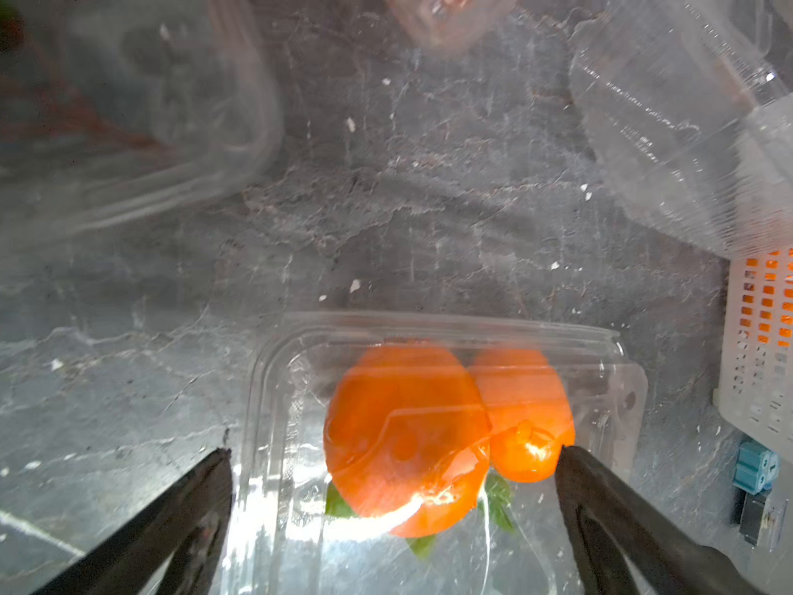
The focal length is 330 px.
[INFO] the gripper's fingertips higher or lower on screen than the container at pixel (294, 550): higher
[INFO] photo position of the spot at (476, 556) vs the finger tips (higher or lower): lower
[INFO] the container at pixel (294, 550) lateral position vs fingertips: left 51 mm
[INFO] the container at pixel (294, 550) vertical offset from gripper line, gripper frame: down 96 mm
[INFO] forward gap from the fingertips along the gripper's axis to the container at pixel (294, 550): 29 mm
